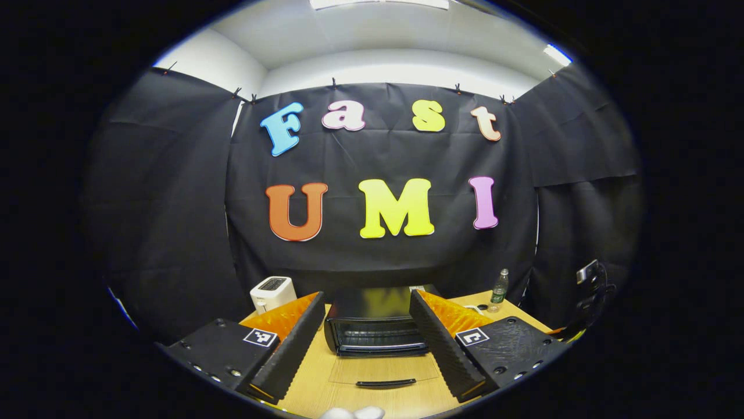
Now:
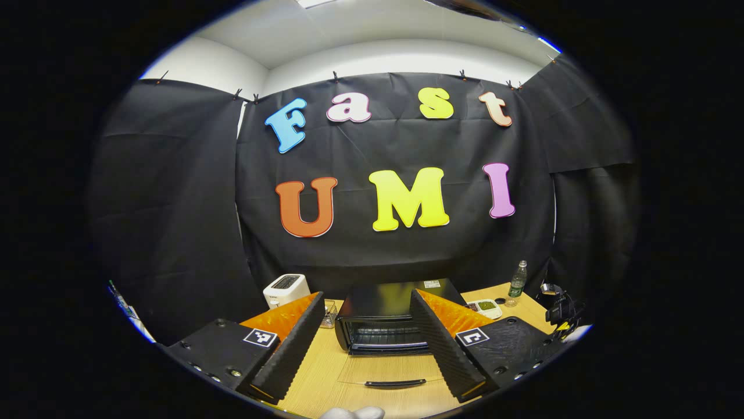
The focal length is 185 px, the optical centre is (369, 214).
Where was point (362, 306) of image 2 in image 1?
[348, 310]
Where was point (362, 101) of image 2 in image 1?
[358, 110]
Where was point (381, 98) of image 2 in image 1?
[376, 107]
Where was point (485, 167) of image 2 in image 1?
[471, 180]
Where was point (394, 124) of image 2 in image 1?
[387, 134]
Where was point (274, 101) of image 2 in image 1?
[271, 103]
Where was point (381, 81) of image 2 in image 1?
[378, 91]
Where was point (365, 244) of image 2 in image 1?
[351, 250]
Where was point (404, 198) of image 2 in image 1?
[391, 207]
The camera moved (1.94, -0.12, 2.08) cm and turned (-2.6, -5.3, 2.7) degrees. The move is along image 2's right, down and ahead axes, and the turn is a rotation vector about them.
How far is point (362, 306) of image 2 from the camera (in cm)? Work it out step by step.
Same point in image 1: (348, 310)
Lens distortion: too large to triangulate
Depth by eye ≈ 39.0 cm
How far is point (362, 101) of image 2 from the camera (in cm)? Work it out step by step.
Same point in image 1: (358, 110)
Lens distortion: too large to triangulate
Depth by eye ≈ 72.6 cm
